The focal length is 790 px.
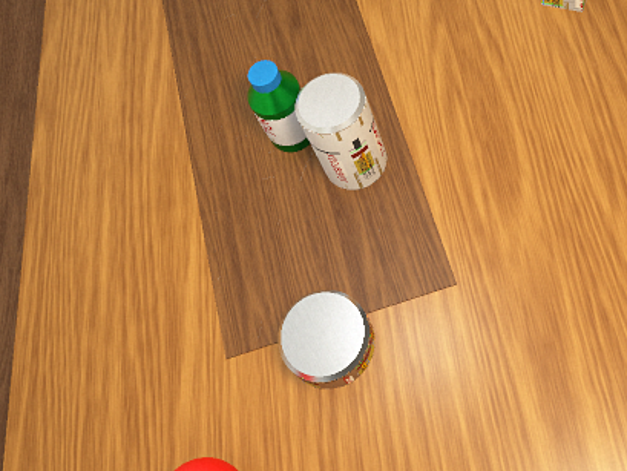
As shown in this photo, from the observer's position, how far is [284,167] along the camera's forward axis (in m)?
0.836

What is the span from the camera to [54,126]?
0.944 m

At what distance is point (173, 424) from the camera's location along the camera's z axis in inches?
29.85

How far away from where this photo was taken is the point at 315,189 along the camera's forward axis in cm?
81.6

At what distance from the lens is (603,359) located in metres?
0.681

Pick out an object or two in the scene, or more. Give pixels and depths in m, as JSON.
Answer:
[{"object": "bottle", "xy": [276, 105], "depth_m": 0.767}, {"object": "can", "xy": [327, 339], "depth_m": 0.712}]

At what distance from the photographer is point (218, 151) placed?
867mm

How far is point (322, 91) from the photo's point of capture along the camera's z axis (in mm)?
714
